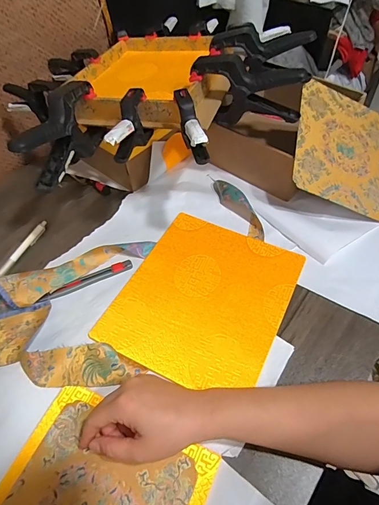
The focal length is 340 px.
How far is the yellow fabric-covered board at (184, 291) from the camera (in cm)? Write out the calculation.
Opposite edges: (96, 322), (256, 385)
Real size across the line of sight ≈ 24.7 cm
Size in the image = √((256 − 96)² + (385 − 322)²) = 172 px
Depth = focal length × real size ÷ size in the image = 340 × 24.7 ÷ 172 = 48.8 cm
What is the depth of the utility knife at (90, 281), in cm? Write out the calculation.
Opposite edges: (38, 300), (131, 262)
Real size across the line of sight ≈ 14.7 cm
Size in the image = √((131 − 38)² + (300 − 262)²) = 100 px
Depth = focal length × real size ÷ size in the image = 340 × 14.7 ÷ 100 = 50.0 cm
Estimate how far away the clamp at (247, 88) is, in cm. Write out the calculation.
Opposite edges: (198, 58), (307, 82)
Real size across the line of sight ≈ 15.9 cm
Size in the image = √((307 − 198)² + (82 − 58)²) = 112 px
Depth = focal length × real size ÷ size in the image = 340 × 15.9 ÷ 112 = 48.3 cm
